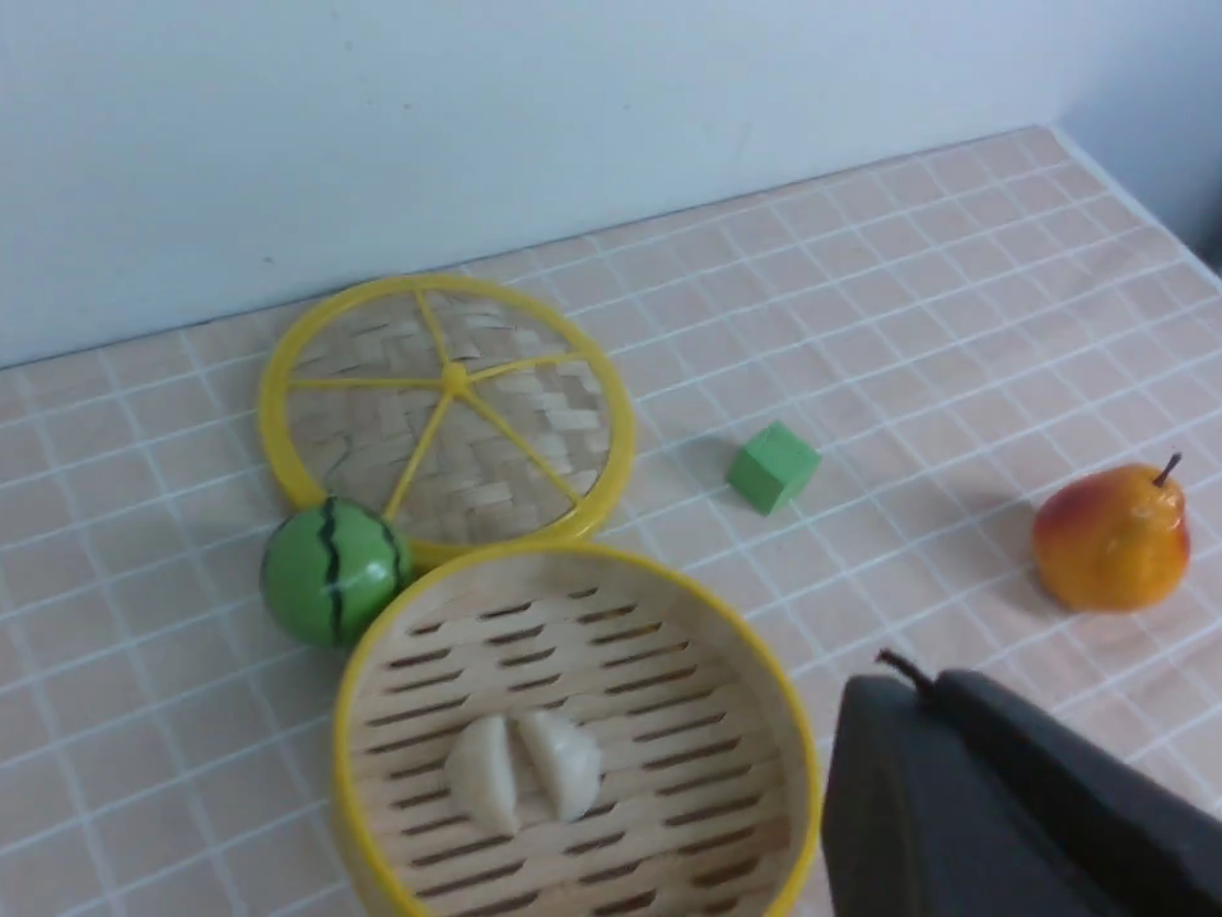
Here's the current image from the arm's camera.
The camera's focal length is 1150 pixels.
> Which side of the green striped ball do I nudge, right or left, so it ends up closer to the middle of the image? Answer in JSON.
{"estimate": "left"}
> If only the right half of the picture were blacked out, would the green striped ball be mostly blacked out too? Answer in JSON.
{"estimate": "no"}
